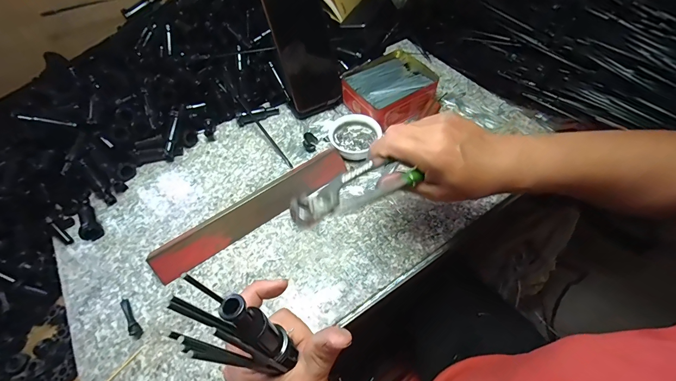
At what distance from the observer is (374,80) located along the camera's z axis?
511mm

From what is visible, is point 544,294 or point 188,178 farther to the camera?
point 544,294

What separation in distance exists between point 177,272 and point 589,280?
1.305 m

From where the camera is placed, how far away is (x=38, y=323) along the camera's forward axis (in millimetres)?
369

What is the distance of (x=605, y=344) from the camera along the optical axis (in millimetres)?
233

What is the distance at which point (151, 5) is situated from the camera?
55.2cm

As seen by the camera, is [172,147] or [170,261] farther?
[172,147]

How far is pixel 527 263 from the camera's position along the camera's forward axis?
0.872 m

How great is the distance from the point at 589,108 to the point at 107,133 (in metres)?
0.690

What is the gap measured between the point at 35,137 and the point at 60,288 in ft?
0.730

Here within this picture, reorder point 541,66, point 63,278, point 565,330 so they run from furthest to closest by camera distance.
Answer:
1. point 565,330
2. point 541,66
3. point 63,278

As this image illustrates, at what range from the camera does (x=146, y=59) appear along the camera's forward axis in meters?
0.532

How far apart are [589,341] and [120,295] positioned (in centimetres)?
45.0

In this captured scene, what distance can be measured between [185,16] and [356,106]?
1.004ft

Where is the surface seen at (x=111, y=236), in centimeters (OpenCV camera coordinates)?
(-28.8, 5.8, 41.4)

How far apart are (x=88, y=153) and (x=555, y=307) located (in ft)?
4.397

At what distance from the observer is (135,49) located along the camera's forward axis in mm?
544

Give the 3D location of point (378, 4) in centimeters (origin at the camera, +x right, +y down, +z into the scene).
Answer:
(7.7, -35.4, 62.2)

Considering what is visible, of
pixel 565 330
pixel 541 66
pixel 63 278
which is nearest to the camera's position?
pixel 63 278

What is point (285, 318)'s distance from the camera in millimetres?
241

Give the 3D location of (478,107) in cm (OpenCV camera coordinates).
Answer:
(22.2, -13.1, 51.6)

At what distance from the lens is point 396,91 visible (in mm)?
500

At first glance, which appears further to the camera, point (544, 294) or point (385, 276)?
point (544, 294)
